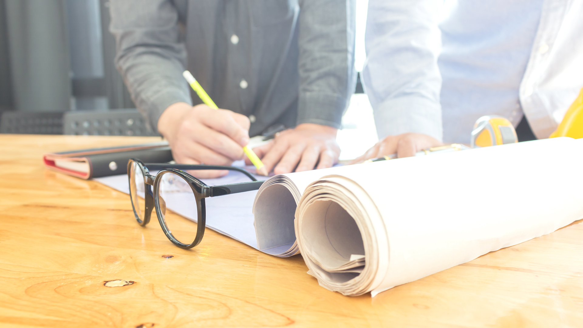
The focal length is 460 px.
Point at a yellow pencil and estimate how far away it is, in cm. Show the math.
Position in the image: (214, 107)
Edges: (185, 70), (266, 175)
Size in pixels = √((266 − 185)² + (175 − 70)²) = 133 px
Physical size ≈ 17.7 cm
Depth = focal length × physical size ÷ size in pixels = 460 × 17.7 ÷ 133 = 61.2 cm
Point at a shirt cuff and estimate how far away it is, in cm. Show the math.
Position in the image: (408, 117)
Edges: (374, 116), (441, 118)
Size in pixels = √((441 − 374)² + (118 − 116)²) = 67 px
Physical size ≈ 9.9 cm
Depth = focal length × physical size ÷ size in pixels = 460 × 9.9 ÷ 67 = 68.0 cm
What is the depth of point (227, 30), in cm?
95.6
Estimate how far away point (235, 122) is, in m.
0.58
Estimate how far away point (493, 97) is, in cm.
82.3
